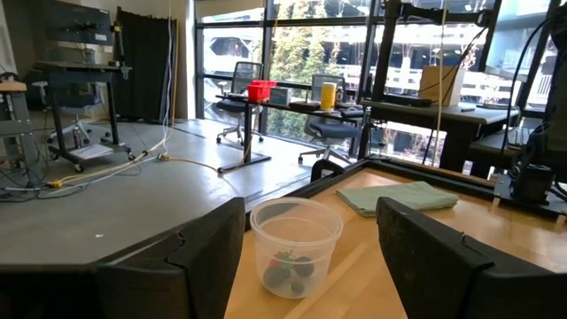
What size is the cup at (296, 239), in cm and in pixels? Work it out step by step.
Physical size ≈ 12.0 cm
Edges: (296, 198), (296, 299)
Size in pixels = 299 - 198 = 101 px
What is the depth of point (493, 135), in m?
1.034
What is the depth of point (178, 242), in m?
0.070
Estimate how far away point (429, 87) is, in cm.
114.5
